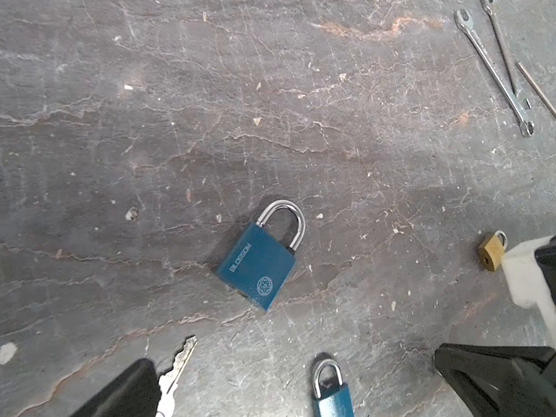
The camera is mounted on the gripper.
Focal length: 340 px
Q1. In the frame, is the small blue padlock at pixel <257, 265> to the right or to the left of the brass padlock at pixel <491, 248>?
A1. Left.

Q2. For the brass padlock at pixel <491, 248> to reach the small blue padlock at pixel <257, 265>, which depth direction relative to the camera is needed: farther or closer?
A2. Closer.

